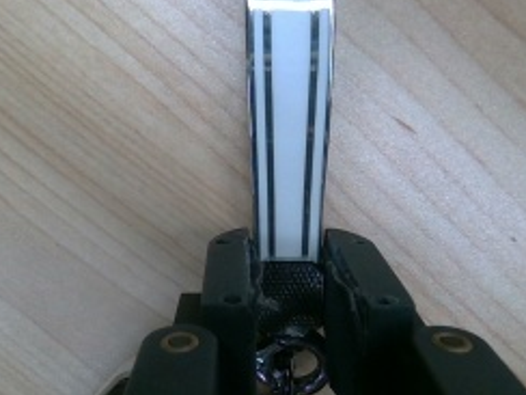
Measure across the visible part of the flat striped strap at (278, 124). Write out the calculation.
Actual span ≈ 1.3 cm
Edges: (251, 124), (328, 124)
Span in pixels = 328 - 251 = 77 px
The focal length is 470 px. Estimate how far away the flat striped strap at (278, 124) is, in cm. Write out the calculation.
Depth = focal length × actual span / span in pixels = 470 × 1.3 / 77 = 7.9 cm
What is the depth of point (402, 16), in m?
0.104
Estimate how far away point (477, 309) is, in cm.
11.0
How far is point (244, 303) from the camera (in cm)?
7.2
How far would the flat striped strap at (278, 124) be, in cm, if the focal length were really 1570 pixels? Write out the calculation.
Depth = focal length × actual span / span in pixels = 1570 × 1.3 / 77 = 26.5 cm
